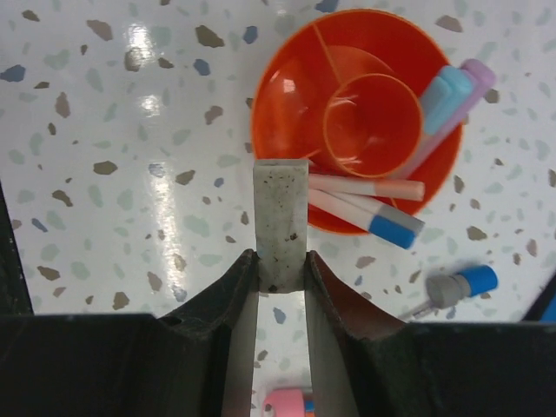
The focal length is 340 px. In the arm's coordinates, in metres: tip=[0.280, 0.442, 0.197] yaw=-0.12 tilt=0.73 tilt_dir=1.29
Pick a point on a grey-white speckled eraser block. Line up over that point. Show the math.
Grey-white speckled eraser block: at (280, 209)
Going straight down, the gripper lands at: (281, 254)
Offset right in the image ≈ -0.003 m
Offset up in the image ≈ 0.023 m
Image right, in the arm's axes = (cos(yaw), sin(yaw)) = (cos(-0.12), sin(-0.12)) = (0.993, -0.120)
Image up, in the arm's axes = (-sin(yaw), cos(yaw)) = (0.120, 0.993)
Move = offset right × image right + offset up × image up = -0.003 × (0.993, -0.120) + 0.023 × (0.120, 0.993) = (0.000, 0.023) m
Goal = tip + move = (0.280, 0.442) + (0.000, 0.023) = (0.280, 0.465) m
Length of the move = √(0.000² + 0.023²) = 0.023 m
Lined up already (within 0.02 m)? 0.023 ≥ 0.02, so no
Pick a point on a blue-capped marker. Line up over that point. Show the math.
Blue-capped marker: at (382, 226)
Going straight down, the gripper lands at: (281, 254)
Offset right in the image ≈ 0.078 m
Offset up in the image ≈ -0.004 m
Image right, in the arm's axes = (cos(yaw), sin(yaw)) = (cos(-0.12), sin(-0.12)) = (0.993, -0.120)
Image up, in the arm's axes = (-sin(yaw), cos(yaw)) = (0.120, 0.993)
Move = offset right × image right + offset up × image up = 0.078 × (0.993, -0.120) + (-0.004) × (0.120, 0.993) = (0.077, -0.013) m
Goal = tip + move = (0.280, 0.442) + (0.077, -0.013) = (0.357, 0.429) m
Length of the move = √(0.077² + (-0.013)²) = 0.078 m
Lined up already (within 0.02 m)? 0.078 ≥ 0.02, so no
